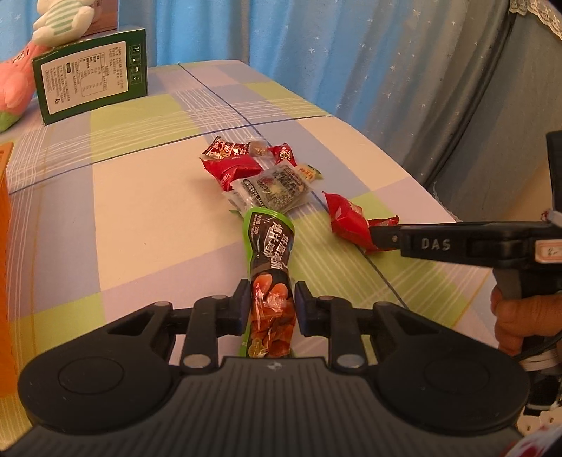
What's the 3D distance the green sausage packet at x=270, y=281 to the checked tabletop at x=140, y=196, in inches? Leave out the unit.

6.4

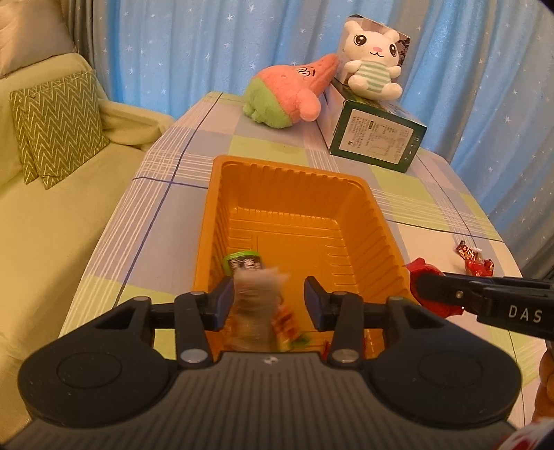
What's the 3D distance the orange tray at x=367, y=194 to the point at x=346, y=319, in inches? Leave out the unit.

11.0

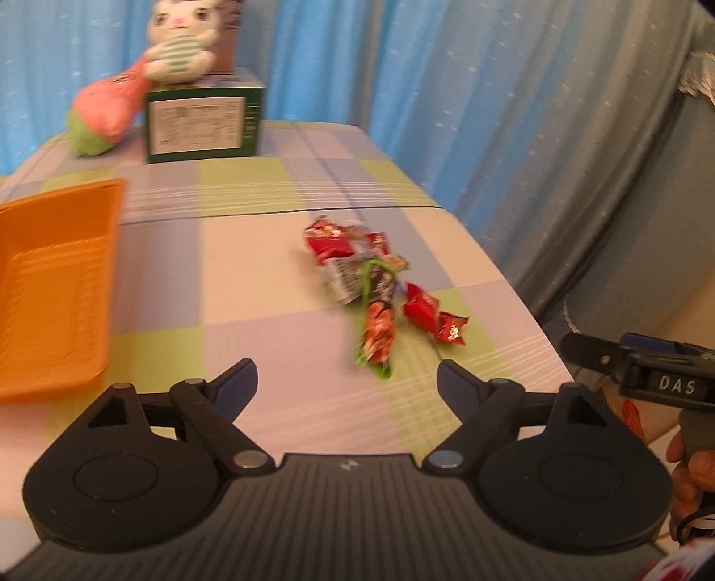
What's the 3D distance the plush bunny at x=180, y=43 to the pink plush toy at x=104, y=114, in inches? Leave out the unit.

7.0

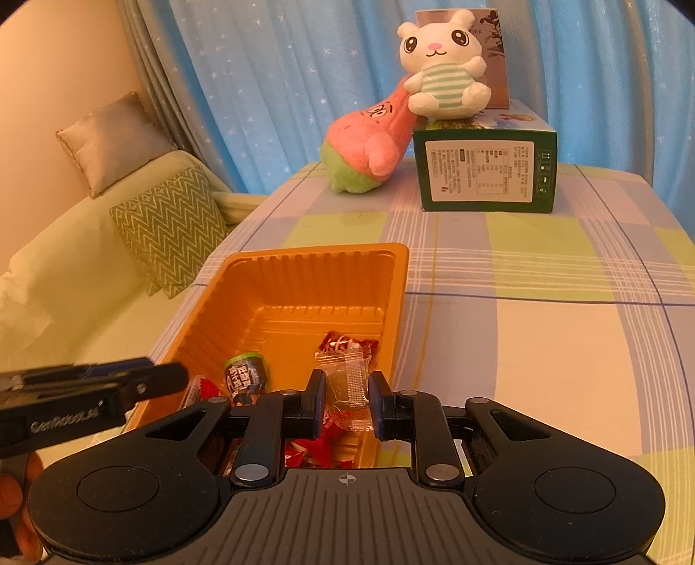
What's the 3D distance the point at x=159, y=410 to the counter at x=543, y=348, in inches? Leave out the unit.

14.0

